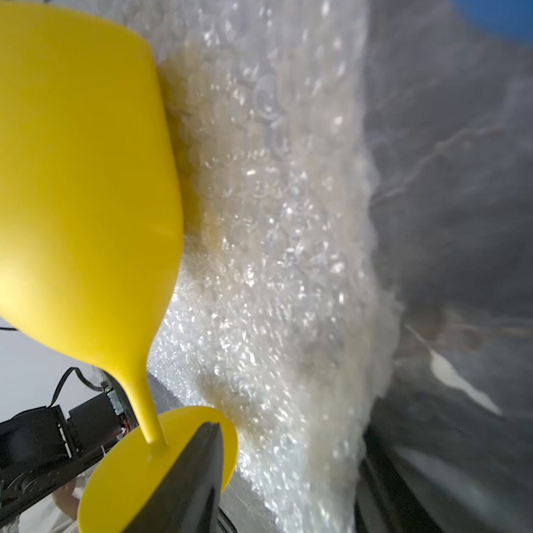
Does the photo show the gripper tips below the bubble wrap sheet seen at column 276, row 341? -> yes
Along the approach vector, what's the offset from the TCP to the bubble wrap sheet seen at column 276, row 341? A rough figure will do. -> 1 inch
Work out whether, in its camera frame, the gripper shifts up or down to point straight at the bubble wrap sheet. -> up
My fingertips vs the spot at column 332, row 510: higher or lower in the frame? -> higher
